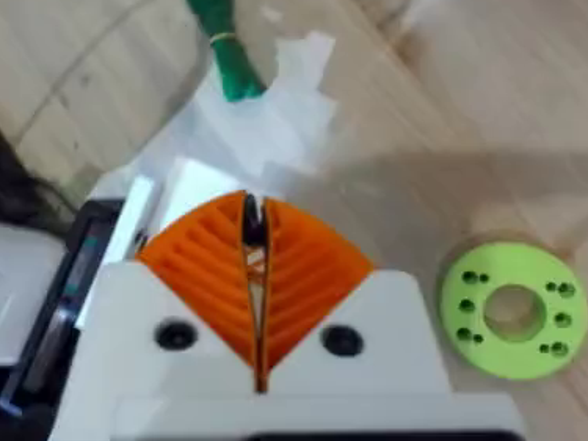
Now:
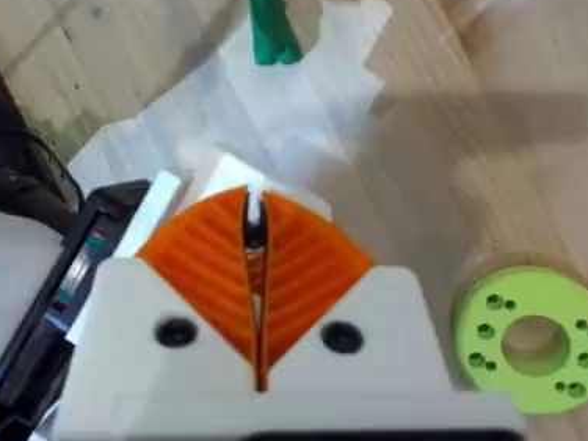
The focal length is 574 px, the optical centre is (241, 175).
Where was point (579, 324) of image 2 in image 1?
[549, 286]
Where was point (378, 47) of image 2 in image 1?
[328, 73]
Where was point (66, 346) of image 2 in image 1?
[77, 340]
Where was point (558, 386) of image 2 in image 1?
[542, 349]
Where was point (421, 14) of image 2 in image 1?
[360, 38]
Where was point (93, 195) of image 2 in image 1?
[86, 204]
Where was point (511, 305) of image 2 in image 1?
[485, 278]
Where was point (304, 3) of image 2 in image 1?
[260, 45]
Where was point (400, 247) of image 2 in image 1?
[379, 243]
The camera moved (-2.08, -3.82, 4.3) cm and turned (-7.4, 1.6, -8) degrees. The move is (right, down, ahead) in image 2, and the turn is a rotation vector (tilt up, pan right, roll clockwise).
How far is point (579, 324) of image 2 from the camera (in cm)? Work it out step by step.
In image 1: (549, 286)
Lens distortion: small
With the camera's turn undone = (549, 286) rotated by (7.4, -1.6, 8) degrees = (510, 249)
Parallax in y = 249 - 324 = -75 px
Pixels from centre = 249 - 175 = 74 px
Depth = (focal length * move down - pixels from centre * move ahead) / parallax = (574 * (-3.82) - 74 * 4.3) / (-75) = (-2192.68 - 318.2) / (-75) = -2510.88 / (-75) = 33.5 cm
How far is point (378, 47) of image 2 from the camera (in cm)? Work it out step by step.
In image 1: (328, 73)
Lens distortion: small
With the camera's turn undone = (328, 73) rotated by (7.4, -1.6, 8) degrees = (333, 8)
Parallax in x = 333 - 378 = -45 px
Pixels from centre = 333 - 241 = 92 px
Depth = (focal length * move right - pixels from centre * move ahead) / parallax = (574 * (-2.08) - 92 * 4.3) / (-45) = (-1193.92 - 395.6) / (-45) = -1589.52 / (-45) = 35.3 cm
